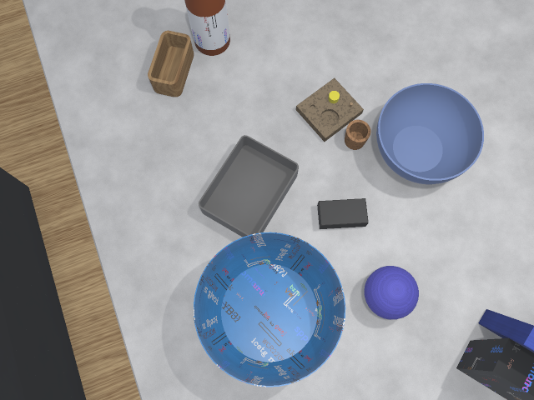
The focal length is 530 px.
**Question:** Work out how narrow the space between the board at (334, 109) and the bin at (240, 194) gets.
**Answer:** 2.3 inches.

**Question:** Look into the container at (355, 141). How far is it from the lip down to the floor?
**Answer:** 1.0 inches.

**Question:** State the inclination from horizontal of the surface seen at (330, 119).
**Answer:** 0 degrees.

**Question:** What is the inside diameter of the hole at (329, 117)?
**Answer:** 1.0 inches.

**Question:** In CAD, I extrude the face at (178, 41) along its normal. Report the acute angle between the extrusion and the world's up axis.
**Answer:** 90 degrees.

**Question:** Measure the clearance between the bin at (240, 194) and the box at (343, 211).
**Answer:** 1.7 inches.

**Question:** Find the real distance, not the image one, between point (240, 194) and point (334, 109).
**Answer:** 6.8 inches.

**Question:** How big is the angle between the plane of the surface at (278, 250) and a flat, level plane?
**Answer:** 69 degrees.

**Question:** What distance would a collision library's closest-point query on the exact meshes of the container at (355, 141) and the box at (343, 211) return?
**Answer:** 2.9 inches.

